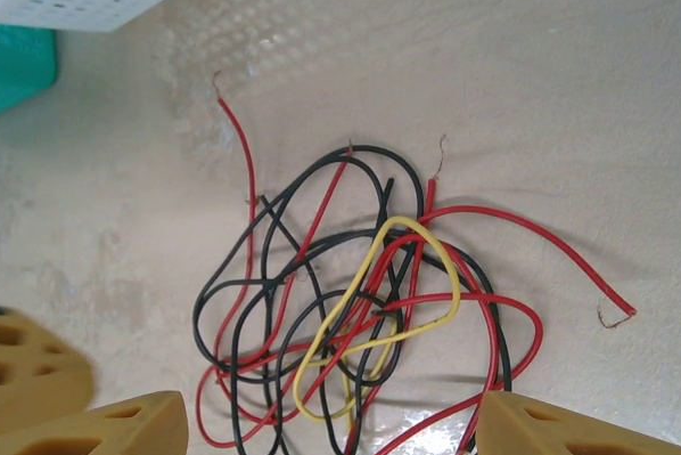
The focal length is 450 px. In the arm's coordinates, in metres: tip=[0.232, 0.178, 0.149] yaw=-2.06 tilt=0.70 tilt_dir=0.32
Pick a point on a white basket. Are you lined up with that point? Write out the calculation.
White basket: pixel (71, 5)
Where the gripper would land, going straight down: (483, 323)
Offset right in the image ~ -0.233 m
Offset up in the image ~ 0.185 m
Image right, in the arm's axes = (cos(yaw), sin(yaw)) = (cos(-2.06), sin(-2.06)) = (-0.470, -0.883)
Image up, in the arm's axes = (-sin(yaw), cos(yaw)) = (0.883, -0.470)
Move = offset right * image right + offset up * image up = -0.233 * (-0.470, -0.883) + 0.185 * (0.883, -0.470) = (0.273, 0.119) m
Goal = tip + move = (0.232, 0.178) + (0.273, 0.119) = (0.505, 0.297) m
Length of the move = sqrt(0.273**2 + 0.119**2) = 0.298 m
Lined up (within 0.02 m)? 0.298 >= 0.02, so no
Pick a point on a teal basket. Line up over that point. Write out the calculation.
Teal basket: pixel (11, 59)
Where the gripper would land, going straight down: (483, 323)
Offset right in the image ~ -0.351 m
Offset up in the image ~ 0.183 m
Image right, in the arm's axes = (cos(yaw), sin(yaw)) = (cos(-2.06), sin(-2.06)) = (-0.470, -0.883)
Image up, in the arm's axes = (-sin(yaw), cos(yaw)) = (0.883, -0.470)
Move = offset right * image right + offset up * image up = -0.351 * (-0.470, -0.883) + 0.183 * (0.883, -0.470) = (0.327, 0.224) m
Goal = tip + move = (0.232, 0.178) + (0.327, 0.224) = (0.559, 0.402) m
Length of the move = sqrt(0.327**2 + 0.224**2) = 0.396 m
Lined up before moving (within 0.02 m)? 0.396 >= 0.02, so no
